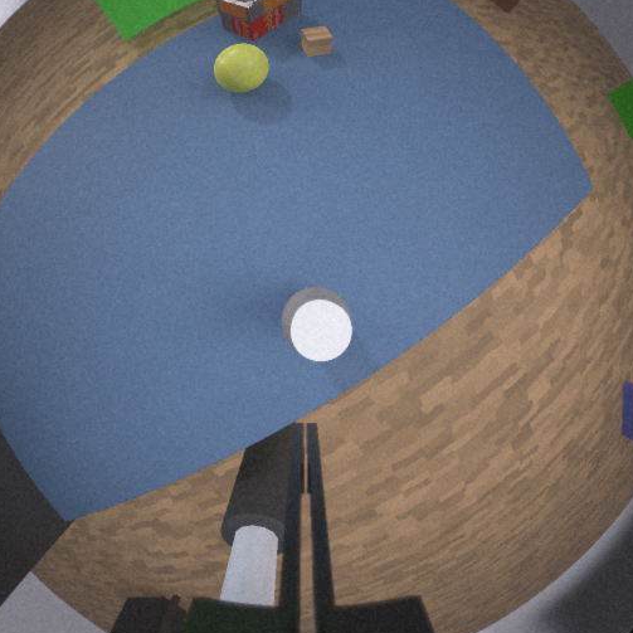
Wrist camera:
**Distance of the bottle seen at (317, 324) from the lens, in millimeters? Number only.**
138

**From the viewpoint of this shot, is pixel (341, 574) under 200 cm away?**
Yes.

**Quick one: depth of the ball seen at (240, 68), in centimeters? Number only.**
19

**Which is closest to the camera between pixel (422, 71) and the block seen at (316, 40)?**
block seen at (316, 40)

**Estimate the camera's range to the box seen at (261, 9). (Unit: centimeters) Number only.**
18

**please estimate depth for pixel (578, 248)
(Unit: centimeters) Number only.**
94

